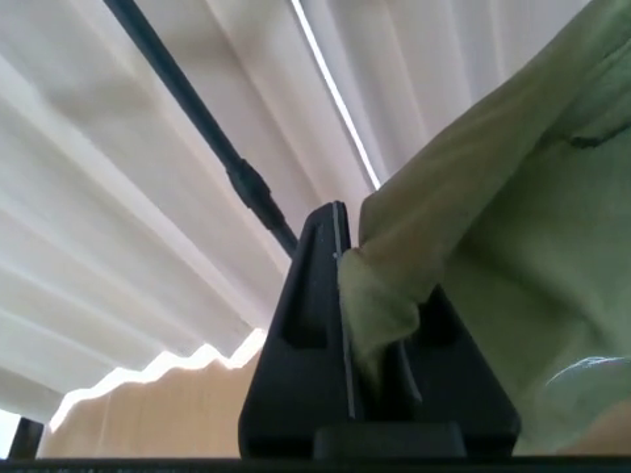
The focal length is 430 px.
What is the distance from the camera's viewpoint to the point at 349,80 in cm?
61.9

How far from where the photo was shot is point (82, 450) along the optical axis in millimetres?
1329

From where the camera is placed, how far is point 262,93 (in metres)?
0.616

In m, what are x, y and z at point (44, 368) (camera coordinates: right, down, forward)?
(-0.714, 0.349, 1.133)

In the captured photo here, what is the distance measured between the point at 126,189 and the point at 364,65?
43.0cm

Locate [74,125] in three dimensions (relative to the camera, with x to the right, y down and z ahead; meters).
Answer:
(-0.346, -0.160, 0.619)

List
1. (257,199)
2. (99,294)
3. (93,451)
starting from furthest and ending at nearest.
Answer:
(93,451) > (99,294) > (257,199)

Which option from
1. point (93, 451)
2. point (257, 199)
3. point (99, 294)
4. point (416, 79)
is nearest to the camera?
point (257, 199)

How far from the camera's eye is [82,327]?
0.998 metres

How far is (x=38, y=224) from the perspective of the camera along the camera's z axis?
2.487ft

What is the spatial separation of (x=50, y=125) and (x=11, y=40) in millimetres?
118

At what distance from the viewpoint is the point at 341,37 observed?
1.868 feet

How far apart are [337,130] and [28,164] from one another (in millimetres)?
475

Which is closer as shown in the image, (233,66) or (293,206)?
(233,66)

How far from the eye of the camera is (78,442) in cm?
133.3

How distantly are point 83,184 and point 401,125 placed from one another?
0.517 meters

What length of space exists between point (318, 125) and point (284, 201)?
18.4 centimetres

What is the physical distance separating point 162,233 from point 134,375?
616 millimetres

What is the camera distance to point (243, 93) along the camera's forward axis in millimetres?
618

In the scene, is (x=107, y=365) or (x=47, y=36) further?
(x=107, y=365)

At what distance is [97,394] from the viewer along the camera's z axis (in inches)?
51.29

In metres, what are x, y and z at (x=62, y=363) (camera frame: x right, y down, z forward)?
(-0.661, 0.332, 1.124)
